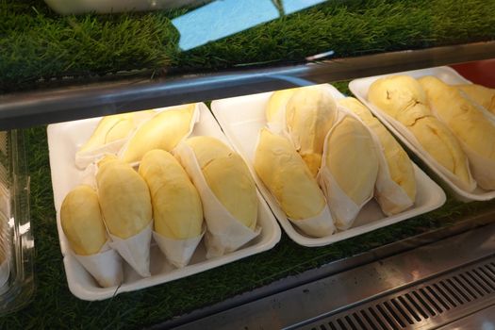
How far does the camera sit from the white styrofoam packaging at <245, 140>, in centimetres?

68.6

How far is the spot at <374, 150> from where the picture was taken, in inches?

24.6

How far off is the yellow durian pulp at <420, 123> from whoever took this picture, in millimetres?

694

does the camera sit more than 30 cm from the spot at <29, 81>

Yes

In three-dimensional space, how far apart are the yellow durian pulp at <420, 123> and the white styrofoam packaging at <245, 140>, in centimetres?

19.4

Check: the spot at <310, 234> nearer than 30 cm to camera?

No

